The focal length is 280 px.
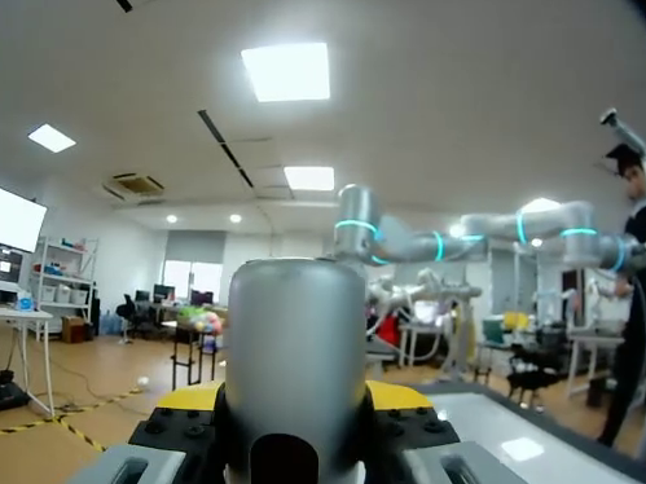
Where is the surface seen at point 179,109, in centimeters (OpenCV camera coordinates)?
(-129.2, -127.4, 208.6)

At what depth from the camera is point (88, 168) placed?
9.153ft

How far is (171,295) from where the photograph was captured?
4.927 meters

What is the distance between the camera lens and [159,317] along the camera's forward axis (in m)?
4.297

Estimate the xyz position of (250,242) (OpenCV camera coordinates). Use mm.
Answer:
(-1468, 4, 5453)

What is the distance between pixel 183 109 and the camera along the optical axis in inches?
82.13

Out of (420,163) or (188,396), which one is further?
(420,163)

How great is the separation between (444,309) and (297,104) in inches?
161.77

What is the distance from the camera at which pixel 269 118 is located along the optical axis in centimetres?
235.6

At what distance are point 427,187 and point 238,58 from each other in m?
2.805

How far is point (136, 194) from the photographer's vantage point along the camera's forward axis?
3.858 meters

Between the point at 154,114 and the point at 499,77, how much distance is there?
3.011 metres

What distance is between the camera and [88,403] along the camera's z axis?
1.273 metres

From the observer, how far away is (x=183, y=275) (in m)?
5.225

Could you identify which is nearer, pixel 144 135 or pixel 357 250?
pixel 357 250

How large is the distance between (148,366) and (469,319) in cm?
363.0

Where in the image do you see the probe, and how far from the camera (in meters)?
(295, 335), 0.078 meters

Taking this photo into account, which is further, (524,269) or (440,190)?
(524,269)
